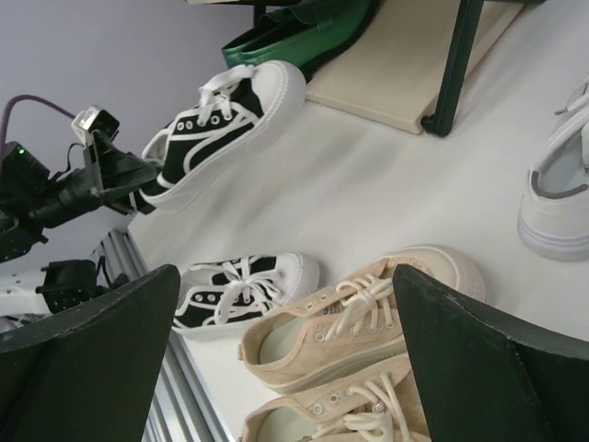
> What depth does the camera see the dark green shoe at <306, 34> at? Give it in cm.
I'd say 59.1 cm.
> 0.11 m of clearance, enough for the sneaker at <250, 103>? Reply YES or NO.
YES
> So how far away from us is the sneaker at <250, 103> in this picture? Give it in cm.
The sneaker at <250, 103> sits about 38.9 cm away.
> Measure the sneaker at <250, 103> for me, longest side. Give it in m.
About 0.191 m, I think.
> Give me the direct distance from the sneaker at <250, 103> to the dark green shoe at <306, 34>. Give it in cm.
About 28.0 cm, straight-line.
